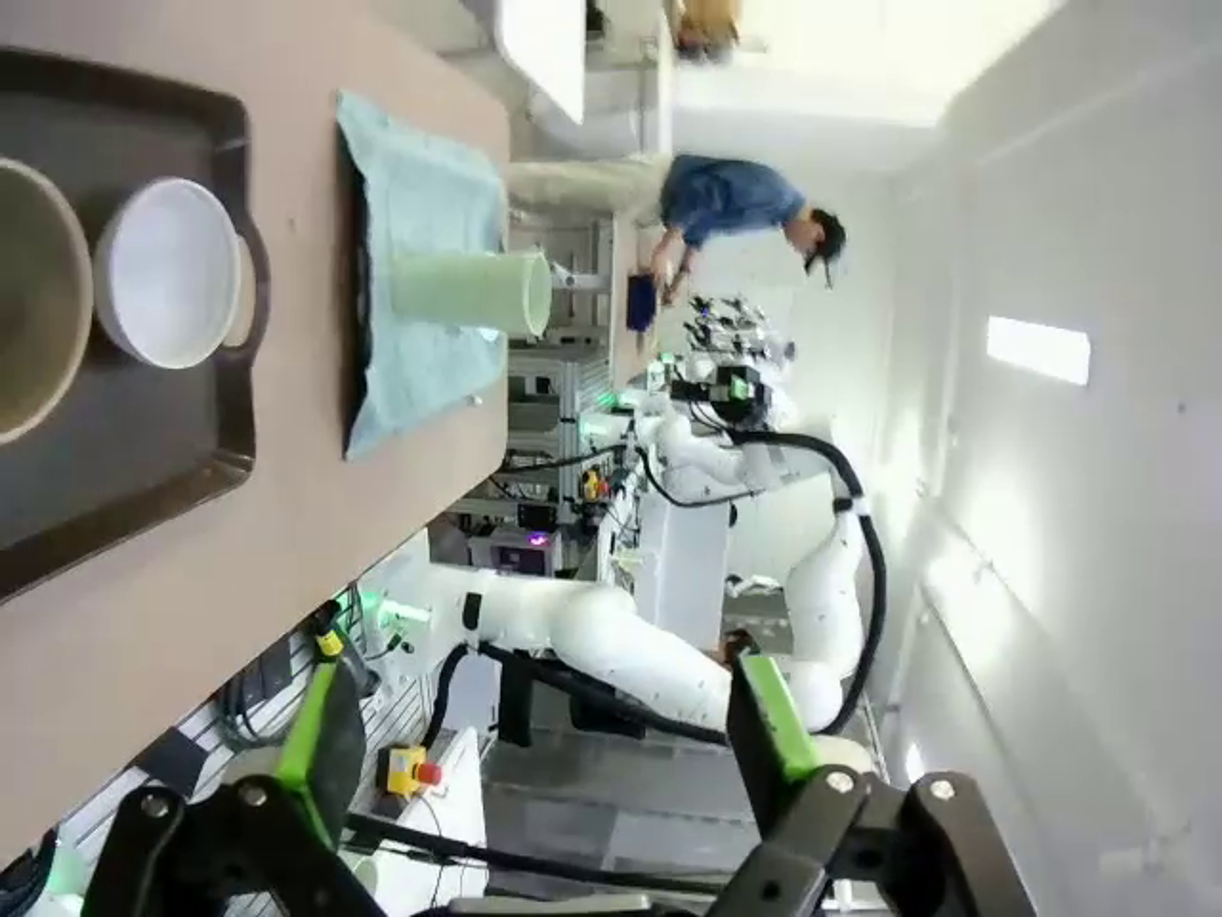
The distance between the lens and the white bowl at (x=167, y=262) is 373 millimetres.
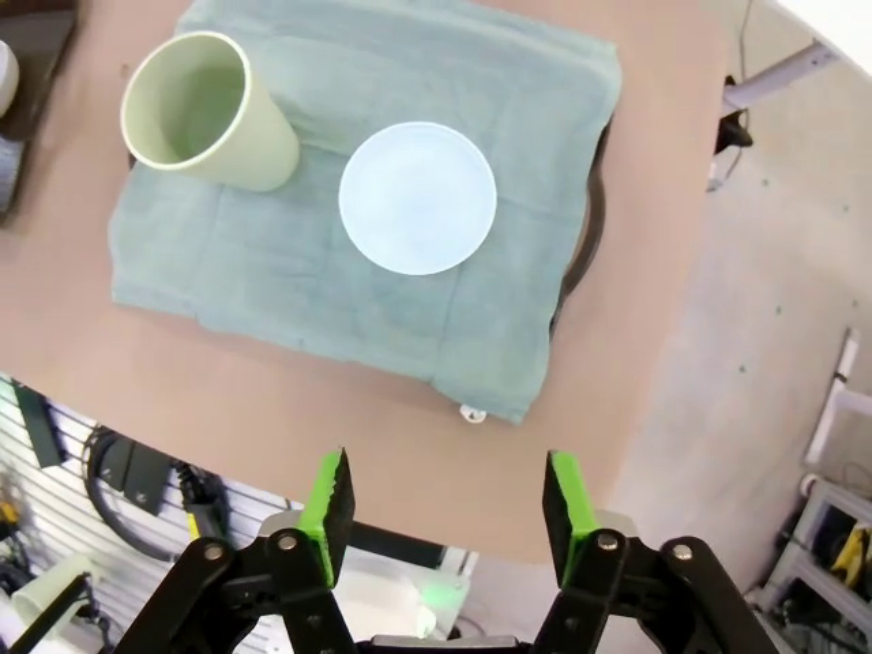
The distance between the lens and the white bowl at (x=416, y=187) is 348 millimetres.
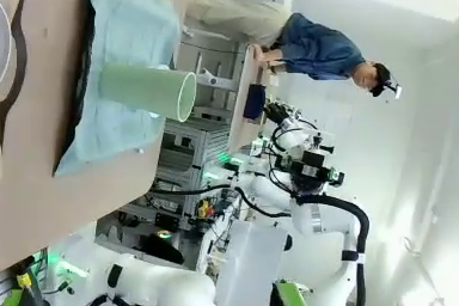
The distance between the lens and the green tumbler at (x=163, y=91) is 702 millimetres.
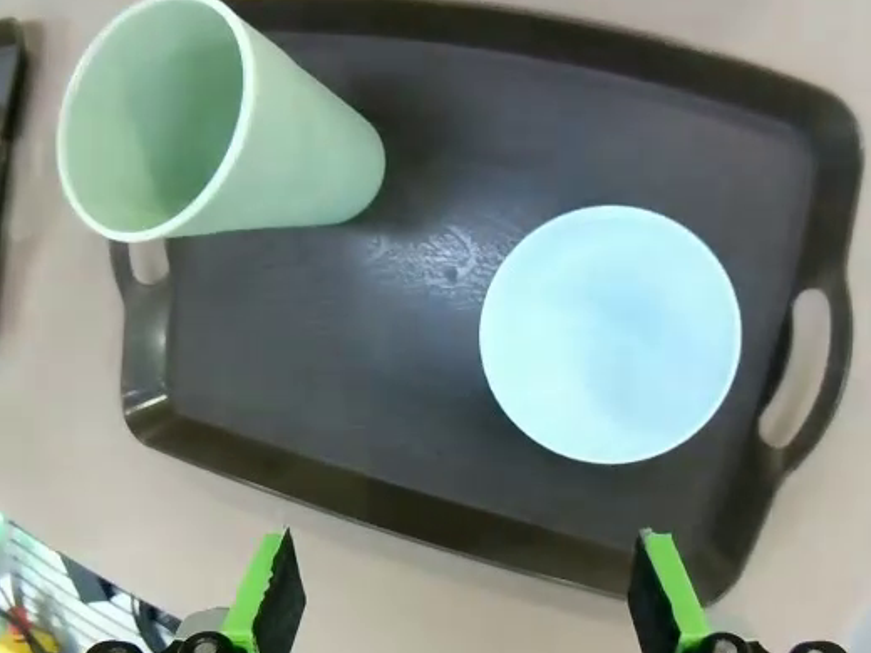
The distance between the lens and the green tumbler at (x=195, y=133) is 241 millimetres.
